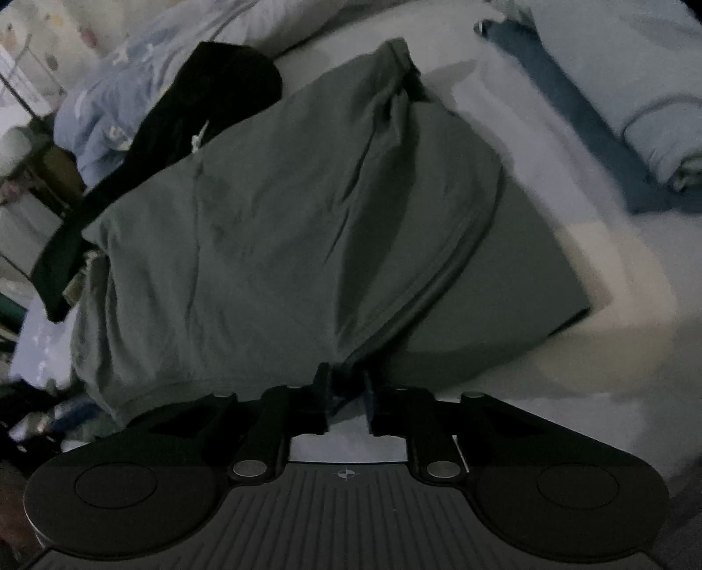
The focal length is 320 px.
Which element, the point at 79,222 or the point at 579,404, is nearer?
the point at 579,404

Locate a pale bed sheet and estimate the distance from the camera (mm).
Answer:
(549, 386), 133 mm

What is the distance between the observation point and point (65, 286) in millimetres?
374

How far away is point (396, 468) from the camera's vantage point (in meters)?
0.06

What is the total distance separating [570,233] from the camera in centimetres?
15.7

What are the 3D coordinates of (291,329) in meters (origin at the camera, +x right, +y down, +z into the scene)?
(-0.028, 0.018, 0.165)

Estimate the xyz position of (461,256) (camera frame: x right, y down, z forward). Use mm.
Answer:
(56, -18, 154)

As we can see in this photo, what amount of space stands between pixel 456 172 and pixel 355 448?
0.16 metres

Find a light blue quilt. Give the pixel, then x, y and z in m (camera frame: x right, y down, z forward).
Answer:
(110,100), at (-0.611, -0.498, 0.581)

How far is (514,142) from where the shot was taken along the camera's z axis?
202 mm

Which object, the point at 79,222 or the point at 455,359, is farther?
the point at 79,222

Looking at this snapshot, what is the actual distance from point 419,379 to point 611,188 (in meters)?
0.17

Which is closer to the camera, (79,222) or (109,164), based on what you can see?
(79,222)

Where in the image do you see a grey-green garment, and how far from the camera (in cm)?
(281,228), 18.7 cm

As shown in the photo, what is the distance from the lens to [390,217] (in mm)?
168

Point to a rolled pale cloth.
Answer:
(658, 144)

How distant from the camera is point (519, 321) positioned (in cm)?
13.8

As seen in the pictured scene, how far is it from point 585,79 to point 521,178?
99mm

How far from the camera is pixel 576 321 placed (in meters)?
0.14

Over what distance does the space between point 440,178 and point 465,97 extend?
0.15 m

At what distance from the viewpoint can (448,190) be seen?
165 millimetres

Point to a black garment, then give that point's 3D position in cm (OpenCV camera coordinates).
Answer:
(184, 118), at (-23.5, -25.3, 38.8)
